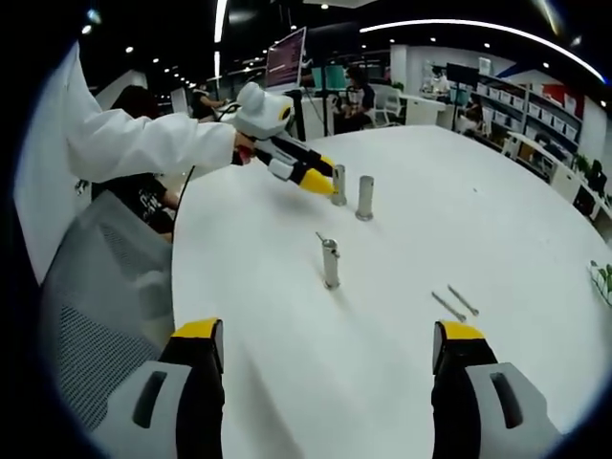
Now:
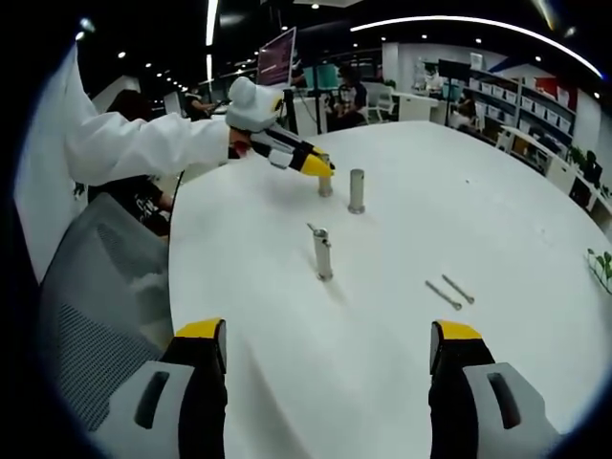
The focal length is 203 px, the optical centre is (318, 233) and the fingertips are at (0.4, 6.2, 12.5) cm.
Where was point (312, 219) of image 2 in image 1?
[319, 226]
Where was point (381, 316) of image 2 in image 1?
[385, 326]
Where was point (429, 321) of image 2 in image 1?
[432, 323]
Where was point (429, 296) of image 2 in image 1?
[434, 306]
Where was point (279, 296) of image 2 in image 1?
[285, 304]
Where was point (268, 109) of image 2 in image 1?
[275, 117]
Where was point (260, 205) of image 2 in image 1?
[267, 208]
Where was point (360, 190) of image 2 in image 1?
[369, 197]
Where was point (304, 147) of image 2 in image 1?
[309, 158]
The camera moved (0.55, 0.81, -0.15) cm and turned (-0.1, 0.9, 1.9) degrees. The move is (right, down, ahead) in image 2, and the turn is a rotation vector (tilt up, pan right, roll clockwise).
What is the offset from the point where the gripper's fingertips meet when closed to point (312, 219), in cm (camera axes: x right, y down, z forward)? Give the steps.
In image 1: (319, 226)
Lens distortion: small
Without the rotation = (319, 226) rotated by (0.1, -0.9, -1.9) degrees = (316, 226)
Parallax in y = 226 - 219 = 7 px, too small to triangulate
Depth by eye: about 29.7 cm
Right of the camera = (x - centre x) * depth / focal length = (312 - 318) * 29.7 / 203 = -0.9 cm
Down from the camera = (y - centre y) * depth / focal length = (219 - 233) * 29.7 / 203 = -2.0 cm
Offset = (right, down, depth) - fingertips = (-0.9, -2.0, 29.7) - (0.4, 6.2, 12.5) = (-1.3, -8.2, 17.2) cm
Between the fingers? no
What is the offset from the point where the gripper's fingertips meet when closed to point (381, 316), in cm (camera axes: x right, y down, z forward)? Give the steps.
In image 1: (385, 326)
Lens distortion: too large to triangulate
Depth by eye: about 17.8 cm
Right of the camera: about 6.0 cm
Down from the camera: about 8.0 cm
Offset = (right, down, depth) - fingertips = (6.0, 8.0, 17.8) - (0.4, 6.2, 12.5) = (5.6, 1.8, 5.3) cm
Between the fingers? no
